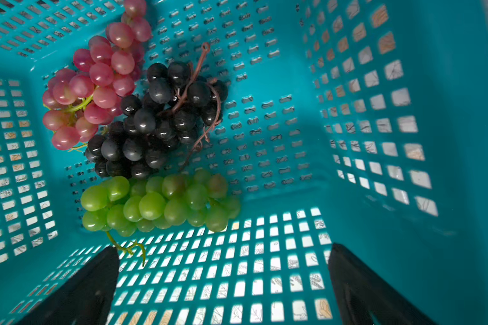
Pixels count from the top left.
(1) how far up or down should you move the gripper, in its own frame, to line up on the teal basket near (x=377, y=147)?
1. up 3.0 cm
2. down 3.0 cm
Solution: 1.
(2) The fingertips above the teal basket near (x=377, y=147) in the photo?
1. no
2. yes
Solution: 1.
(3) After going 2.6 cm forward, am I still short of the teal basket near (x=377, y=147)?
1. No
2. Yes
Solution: 2.
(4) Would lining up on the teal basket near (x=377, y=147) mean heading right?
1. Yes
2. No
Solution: 1.
